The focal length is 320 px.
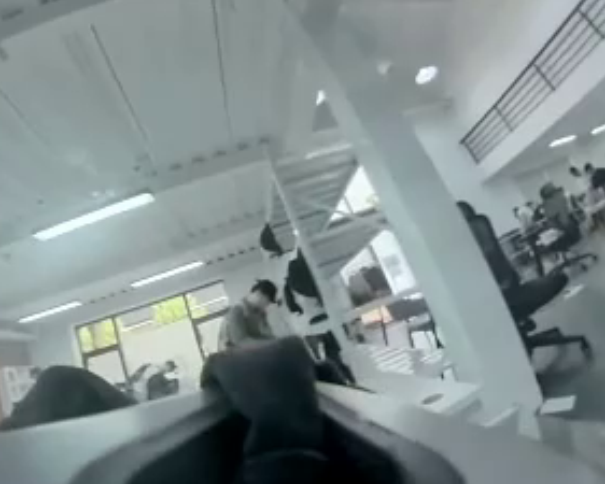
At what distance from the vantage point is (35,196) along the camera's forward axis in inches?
95.76

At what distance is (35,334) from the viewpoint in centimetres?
424.6

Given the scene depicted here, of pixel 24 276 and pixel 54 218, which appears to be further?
pixel 24 276

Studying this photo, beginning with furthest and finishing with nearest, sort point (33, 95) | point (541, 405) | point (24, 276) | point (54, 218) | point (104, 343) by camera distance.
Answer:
point (104, 343) > point (24, 276) > point (54, 218) > point (33, 95) > point (541, 405)

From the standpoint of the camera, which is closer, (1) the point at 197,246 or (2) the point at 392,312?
(2) the point at 392,312

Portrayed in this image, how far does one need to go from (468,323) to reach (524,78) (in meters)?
6.573

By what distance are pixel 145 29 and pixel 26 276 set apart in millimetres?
3941

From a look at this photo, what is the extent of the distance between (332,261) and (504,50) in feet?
21.175

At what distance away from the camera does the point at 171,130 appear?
2.477 meters

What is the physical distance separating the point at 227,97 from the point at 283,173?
1130 millimetres

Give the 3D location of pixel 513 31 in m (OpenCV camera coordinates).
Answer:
(4.290, -4.145, 5.105)

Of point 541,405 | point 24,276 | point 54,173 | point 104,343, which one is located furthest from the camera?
point 104,343

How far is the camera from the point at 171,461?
0.239 feet

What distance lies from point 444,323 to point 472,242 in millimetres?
380

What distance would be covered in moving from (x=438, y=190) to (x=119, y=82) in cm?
205.6

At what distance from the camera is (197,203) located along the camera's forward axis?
3850 mm

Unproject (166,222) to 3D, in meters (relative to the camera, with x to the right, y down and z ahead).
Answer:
(-1.755, -0.239, 3.970)

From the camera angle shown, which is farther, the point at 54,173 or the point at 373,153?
the point at 54,173

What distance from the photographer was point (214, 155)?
3.084 meters

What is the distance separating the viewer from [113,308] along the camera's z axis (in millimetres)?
4666

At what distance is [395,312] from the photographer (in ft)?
8.068

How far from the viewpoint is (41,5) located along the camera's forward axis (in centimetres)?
110.9

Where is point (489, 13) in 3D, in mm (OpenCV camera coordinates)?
(3997, -4708, 5358)
